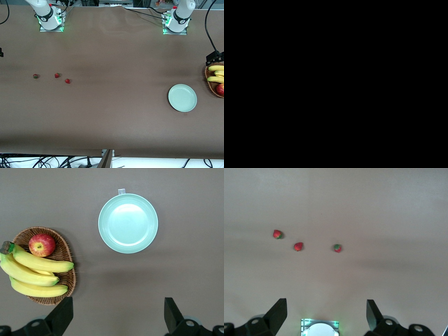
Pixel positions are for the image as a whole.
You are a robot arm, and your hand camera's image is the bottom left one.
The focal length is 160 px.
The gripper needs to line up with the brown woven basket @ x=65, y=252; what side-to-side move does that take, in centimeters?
20.7 cm to the left
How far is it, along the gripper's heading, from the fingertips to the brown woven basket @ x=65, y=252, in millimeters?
364 mm
